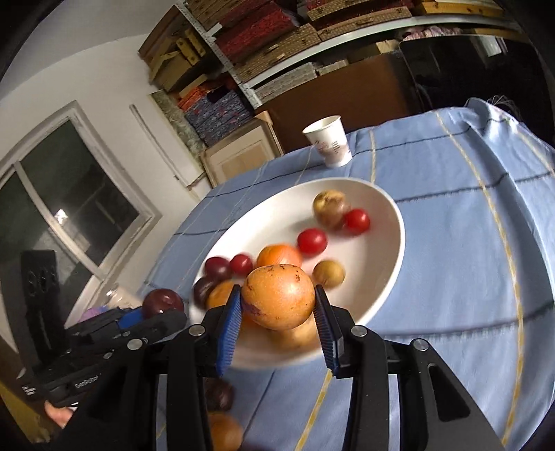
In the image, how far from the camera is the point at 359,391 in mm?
48

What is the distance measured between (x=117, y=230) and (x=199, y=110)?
3.499ft

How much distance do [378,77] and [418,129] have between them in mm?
772

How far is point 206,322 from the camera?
8.5 centimetres

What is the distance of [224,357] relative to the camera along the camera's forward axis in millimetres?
72

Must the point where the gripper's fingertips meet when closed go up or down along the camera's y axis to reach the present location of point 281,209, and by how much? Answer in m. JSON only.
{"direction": "up", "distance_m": 0.078}

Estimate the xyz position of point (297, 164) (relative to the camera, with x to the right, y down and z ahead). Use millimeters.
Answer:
(43, -164, 469)

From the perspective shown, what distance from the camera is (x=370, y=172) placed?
1.003 ft

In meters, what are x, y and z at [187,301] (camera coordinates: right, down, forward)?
(-0.150, 0.106, 0.316)

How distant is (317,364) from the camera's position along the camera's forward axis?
15.1 cm

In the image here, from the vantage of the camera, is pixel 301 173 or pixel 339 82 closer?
pixel 301 173

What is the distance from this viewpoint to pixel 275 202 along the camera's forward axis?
0.325 m

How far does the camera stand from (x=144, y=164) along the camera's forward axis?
1.207 m

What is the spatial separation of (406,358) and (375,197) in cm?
18.3

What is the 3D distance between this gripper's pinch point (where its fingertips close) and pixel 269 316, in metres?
0.029

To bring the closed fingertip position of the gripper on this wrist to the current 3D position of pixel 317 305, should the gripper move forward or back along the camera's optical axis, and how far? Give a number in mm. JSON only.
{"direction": "back", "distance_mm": 23}

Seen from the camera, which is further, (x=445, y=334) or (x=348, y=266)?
(x=348, y=266)

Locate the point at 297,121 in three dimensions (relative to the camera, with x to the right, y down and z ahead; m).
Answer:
(0.105, -0.668, 1.113)

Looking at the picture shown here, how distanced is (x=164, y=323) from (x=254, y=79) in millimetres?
1337

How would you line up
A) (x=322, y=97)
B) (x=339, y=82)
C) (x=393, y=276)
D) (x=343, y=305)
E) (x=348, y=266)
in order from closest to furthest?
1. (x=393, y=276)
2. (x=343, y=305)
3. (x=348, y=266)
4. (x=339, y=82)
5. (x=322, y=97)

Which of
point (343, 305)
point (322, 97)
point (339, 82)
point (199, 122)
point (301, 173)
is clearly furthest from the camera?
point (199, 122)

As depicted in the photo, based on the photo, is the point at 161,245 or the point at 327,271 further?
the point at 161,245

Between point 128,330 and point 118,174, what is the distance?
1.486 metres

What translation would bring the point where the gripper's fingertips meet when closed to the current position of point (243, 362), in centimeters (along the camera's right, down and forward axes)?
(-3.0, 6.4, 1.9)

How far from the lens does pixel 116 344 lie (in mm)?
93

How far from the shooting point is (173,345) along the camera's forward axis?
6.6 centimetres

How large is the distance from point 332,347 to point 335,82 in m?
1.200
